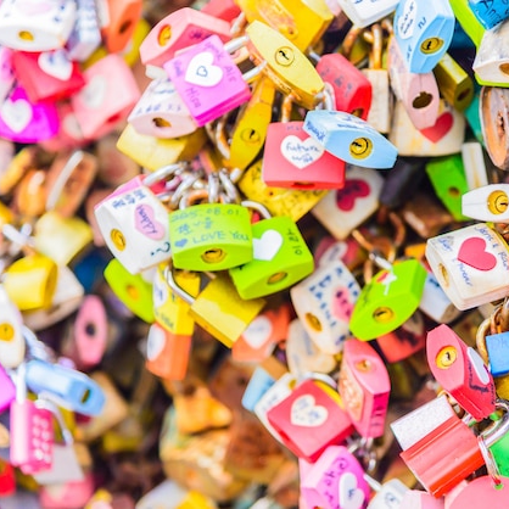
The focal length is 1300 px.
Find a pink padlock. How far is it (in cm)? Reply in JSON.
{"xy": [208, 80], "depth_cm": 64.8}
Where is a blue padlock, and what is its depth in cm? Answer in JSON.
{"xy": [350, 139], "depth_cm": 61.8}
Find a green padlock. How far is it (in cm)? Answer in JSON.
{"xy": [210, 233], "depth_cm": 63.9}
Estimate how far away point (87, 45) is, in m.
0.720
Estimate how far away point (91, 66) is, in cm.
73.5
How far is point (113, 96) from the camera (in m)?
0.724
